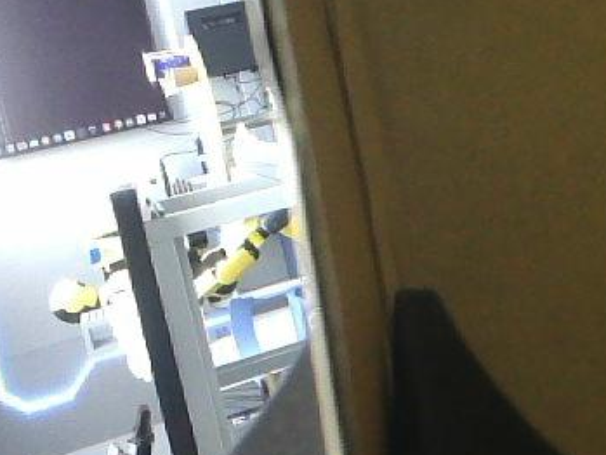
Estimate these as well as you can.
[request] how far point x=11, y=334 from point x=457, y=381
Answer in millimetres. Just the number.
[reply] 4981
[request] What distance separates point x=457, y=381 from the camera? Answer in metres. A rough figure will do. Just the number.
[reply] 0.09
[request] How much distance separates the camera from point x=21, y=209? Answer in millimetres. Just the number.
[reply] 4668
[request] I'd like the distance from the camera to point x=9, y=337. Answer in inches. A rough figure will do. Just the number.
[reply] 189
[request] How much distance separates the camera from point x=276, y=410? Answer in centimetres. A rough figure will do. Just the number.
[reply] 9
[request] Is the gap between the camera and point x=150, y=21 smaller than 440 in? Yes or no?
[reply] Yes.
